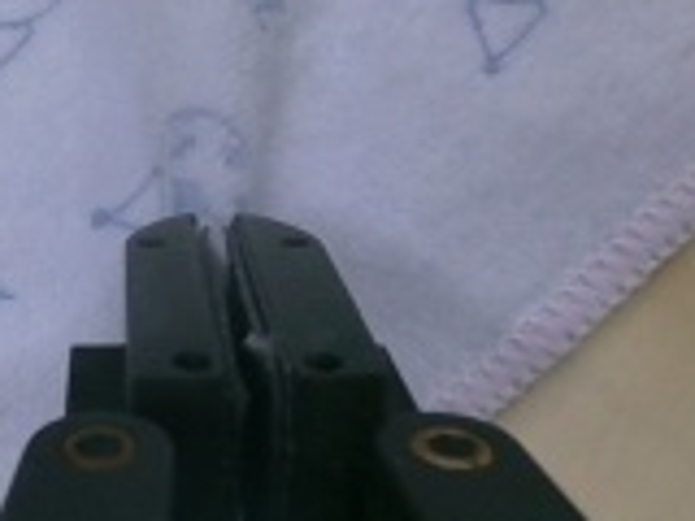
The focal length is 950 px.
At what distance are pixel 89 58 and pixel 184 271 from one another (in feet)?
0.180

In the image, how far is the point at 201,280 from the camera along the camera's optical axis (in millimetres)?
92

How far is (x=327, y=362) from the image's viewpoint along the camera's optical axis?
79mm

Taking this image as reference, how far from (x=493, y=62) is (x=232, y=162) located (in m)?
0.035

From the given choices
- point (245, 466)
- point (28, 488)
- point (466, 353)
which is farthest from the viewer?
point (466, 353)

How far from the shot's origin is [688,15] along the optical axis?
13.1 cm

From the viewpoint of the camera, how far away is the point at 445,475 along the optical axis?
69 millimetres

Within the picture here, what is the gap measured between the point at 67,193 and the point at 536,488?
0.255 feet

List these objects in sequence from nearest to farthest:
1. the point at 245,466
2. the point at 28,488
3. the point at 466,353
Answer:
the point at 28,488
the point at 245,466
the point at 466,353

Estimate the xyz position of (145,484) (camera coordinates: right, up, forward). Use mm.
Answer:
(-14, -15, 63)

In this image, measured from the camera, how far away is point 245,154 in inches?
4.80

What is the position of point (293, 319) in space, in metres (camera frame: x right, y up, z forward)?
(-0.005, -0.005, 0.084)

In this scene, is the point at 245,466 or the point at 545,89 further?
the point at 545,89

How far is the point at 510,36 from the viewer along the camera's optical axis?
0.419ft

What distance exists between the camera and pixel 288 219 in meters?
0.118

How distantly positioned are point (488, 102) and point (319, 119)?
0.021m

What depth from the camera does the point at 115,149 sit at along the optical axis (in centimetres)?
12.5

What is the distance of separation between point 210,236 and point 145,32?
0.120 feet

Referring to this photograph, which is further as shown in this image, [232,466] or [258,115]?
[258,115]

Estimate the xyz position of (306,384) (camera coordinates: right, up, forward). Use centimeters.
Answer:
(-0.4, -1.0, 7.6)

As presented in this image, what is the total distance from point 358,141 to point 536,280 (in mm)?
27

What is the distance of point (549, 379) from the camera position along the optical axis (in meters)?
0.111

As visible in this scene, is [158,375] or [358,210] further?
[358,210]
